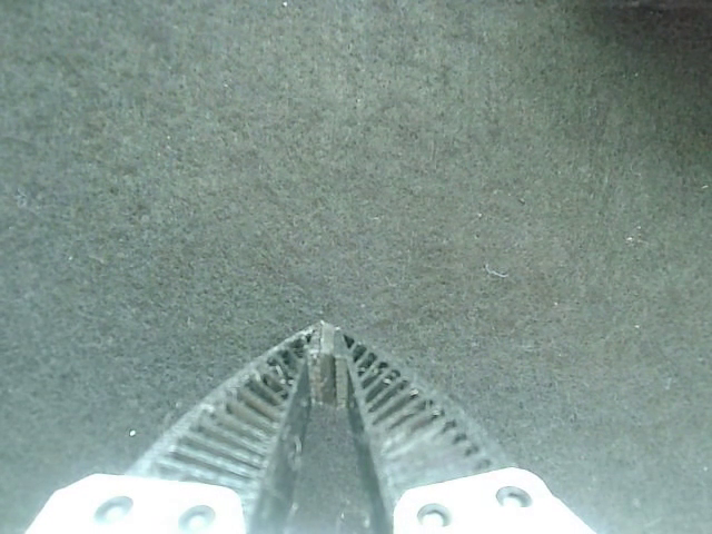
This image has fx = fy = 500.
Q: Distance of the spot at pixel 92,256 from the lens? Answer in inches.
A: That's 5.8in.
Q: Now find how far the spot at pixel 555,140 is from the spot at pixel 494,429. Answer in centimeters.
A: Best guess: 8.9cm.
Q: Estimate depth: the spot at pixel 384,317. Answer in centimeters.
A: 14.8cm from the camera.
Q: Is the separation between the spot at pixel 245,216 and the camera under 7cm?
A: no
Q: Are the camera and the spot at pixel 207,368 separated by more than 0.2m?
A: no
